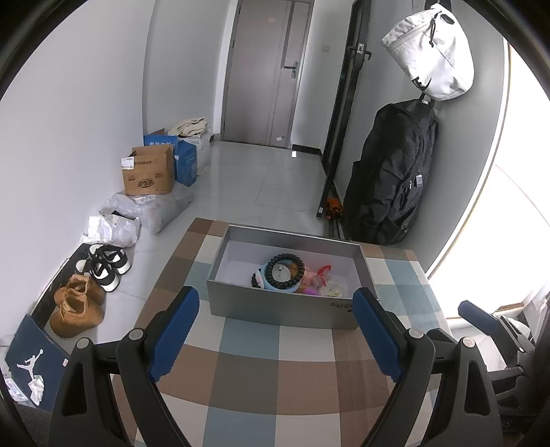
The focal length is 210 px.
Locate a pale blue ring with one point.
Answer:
(271,287)

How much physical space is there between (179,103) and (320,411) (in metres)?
1.860

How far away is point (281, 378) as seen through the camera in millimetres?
178

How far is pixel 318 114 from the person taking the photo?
2088 millimetres

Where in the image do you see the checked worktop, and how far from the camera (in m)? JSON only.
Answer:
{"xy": [248, 375], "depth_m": 0.176}

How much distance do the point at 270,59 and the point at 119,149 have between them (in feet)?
6.195

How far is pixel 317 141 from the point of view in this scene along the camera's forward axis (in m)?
2.292

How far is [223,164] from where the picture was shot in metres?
1.739

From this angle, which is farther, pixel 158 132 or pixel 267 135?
pixel 267 135

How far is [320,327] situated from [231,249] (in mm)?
155

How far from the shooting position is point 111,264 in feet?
2.086

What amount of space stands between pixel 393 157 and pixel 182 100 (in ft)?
5.369

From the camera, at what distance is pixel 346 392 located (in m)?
0.166

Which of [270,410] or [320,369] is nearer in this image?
[270,410]

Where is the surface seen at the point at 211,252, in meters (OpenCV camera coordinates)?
(-0.094, 0.027, 0.307)

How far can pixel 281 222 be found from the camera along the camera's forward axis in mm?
1146

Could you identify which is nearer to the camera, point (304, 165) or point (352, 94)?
point (352, 94)

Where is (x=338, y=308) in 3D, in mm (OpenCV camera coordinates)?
(67, 77, 205)

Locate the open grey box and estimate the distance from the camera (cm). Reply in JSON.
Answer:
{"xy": [282, 311], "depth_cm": 21.1}

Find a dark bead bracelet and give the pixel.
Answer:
[286, 272]

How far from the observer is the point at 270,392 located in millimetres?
163
